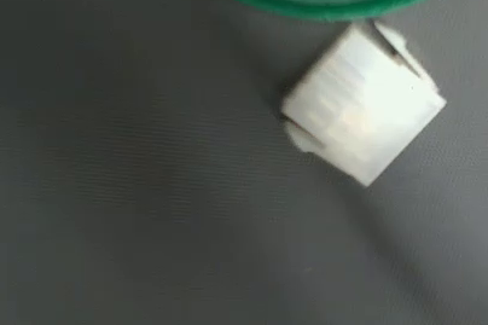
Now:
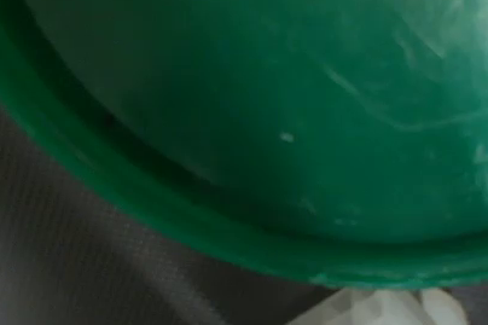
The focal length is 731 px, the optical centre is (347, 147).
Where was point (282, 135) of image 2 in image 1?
out of view
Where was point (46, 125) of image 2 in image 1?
out of view
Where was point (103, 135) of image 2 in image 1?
out of view
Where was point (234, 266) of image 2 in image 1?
[275, 34]
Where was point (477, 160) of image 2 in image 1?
out of view
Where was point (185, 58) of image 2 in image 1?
out of view
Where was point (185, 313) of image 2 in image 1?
[250, 73]
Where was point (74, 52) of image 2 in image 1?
out of view
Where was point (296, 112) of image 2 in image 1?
out of view
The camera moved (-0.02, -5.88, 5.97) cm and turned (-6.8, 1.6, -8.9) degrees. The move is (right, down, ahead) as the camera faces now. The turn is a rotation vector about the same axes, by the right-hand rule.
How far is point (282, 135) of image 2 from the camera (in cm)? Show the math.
In image 1: out of view, so can't triangulate
Depth ≈ 7.8 cm
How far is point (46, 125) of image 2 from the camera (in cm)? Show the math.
In image 1: out of view, so can't triangulate
Depth ≈ 7.5 cm
